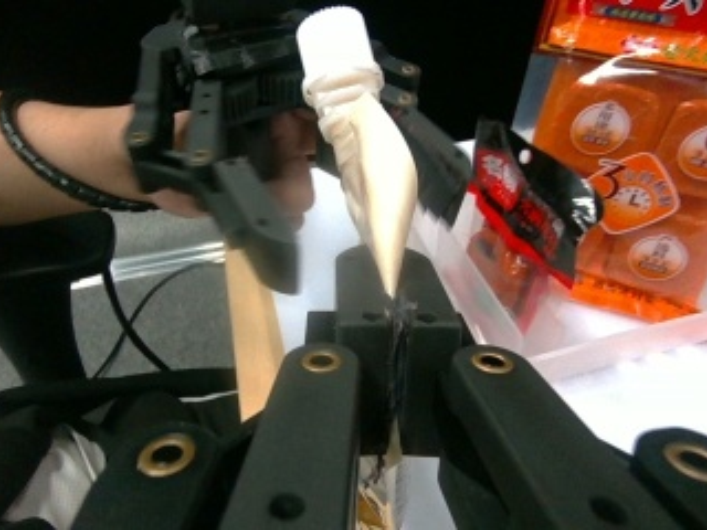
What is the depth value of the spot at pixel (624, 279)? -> approx. 37.6 cm
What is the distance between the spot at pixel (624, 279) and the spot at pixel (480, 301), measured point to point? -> approx. 12.5 cm
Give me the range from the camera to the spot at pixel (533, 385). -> approx. 6.8 cm
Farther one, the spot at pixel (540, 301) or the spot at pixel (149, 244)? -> the spot at pixel (149, 244)
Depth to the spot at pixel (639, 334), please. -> approx. 31.8 cm
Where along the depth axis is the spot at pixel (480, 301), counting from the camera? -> approx. 33.9 cm
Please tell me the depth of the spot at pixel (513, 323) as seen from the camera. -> approx. 31.5 cm
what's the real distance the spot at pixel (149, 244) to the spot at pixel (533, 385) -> approx. 159.3 cm
